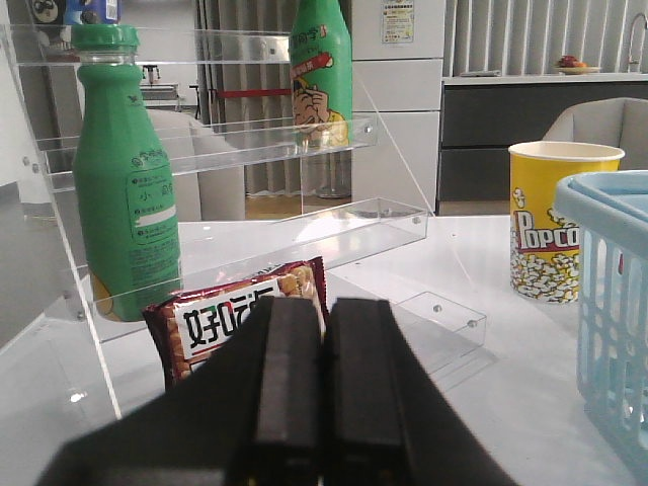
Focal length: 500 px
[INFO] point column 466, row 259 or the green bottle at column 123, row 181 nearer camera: the green bottle at column 123, row 181
